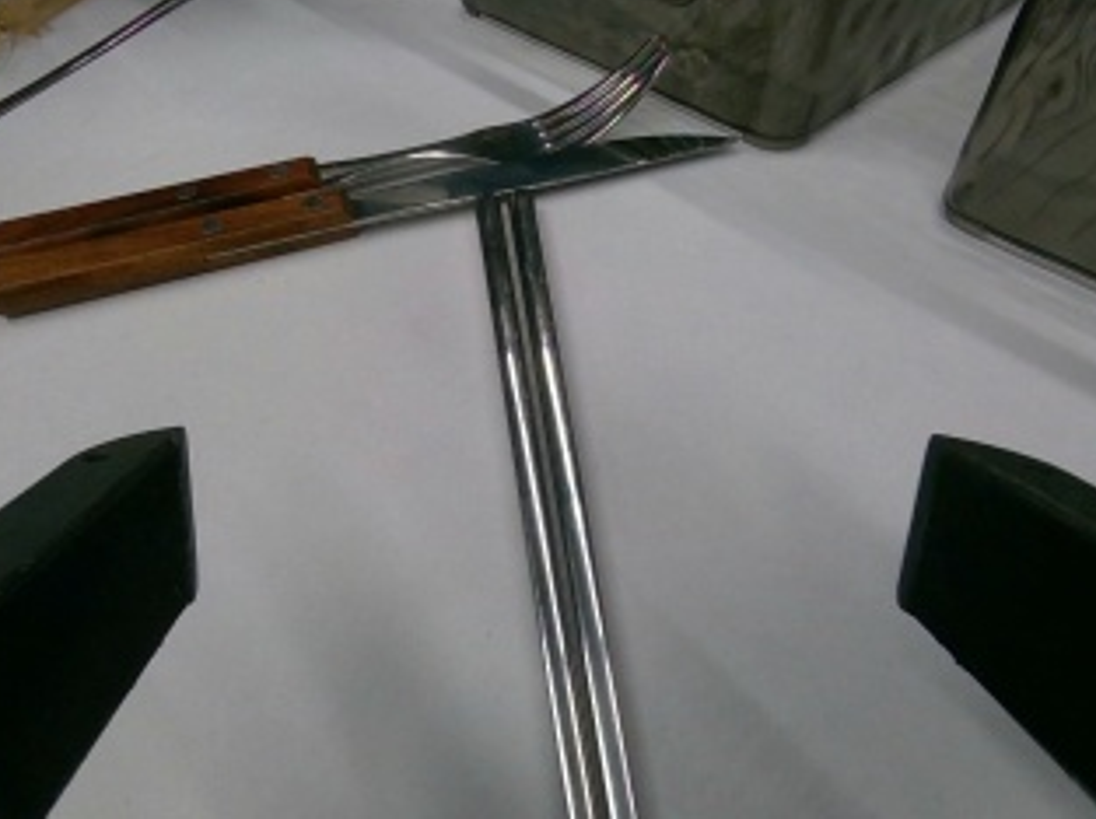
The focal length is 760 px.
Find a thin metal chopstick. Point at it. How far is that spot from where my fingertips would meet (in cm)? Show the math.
Where the fingertips would meet: at (528, 443), depth ~ 11.2 cm
Thin metal chopstick: at (555, 512), depth ~ 14.4 cm
Ahead = object depth - fingertip depth = 14.4 - 11.2 = 3.2 cm
Right of the fingertips ~ 0.7 cm
Down from the fingertips ~ 1.5 cm
Distance = sqrt(ahead**2 + right**2 + down**2) = sqrt(3.2**2 + 0.7**2 + 1.5**2) = 3.6 cm
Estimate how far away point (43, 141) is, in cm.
26.3
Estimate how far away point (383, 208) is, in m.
0.203
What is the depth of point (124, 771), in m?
0.122
